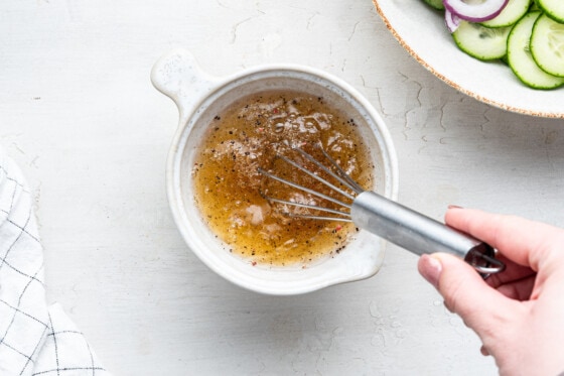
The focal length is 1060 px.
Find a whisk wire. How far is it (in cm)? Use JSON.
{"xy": [300, 186], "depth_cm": 61.3}
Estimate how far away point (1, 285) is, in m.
0.632
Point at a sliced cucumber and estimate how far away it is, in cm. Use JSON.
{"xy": [481, 40], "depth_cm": 64.0}
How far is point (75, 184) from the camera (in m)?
0.653
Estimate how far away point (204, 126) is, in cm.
61.5
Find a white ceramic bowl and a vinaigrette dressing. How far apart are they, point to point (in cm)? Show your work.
White ceramic bowl: at (189, 136), depth ≈ 60.3 cm
Vinaigrette dressing: at (245, 183), depth ≈ 62.9 cm
Offset in the image plane ≈ 4.1 cm
Depth offset = 62.9 - 60.3 = 2.6 cm
Total distance = sqrt(offset in the image plane^2 + depth offset^2) = sqrt(4.1^2 + 2.6^2) = 4.9 cm
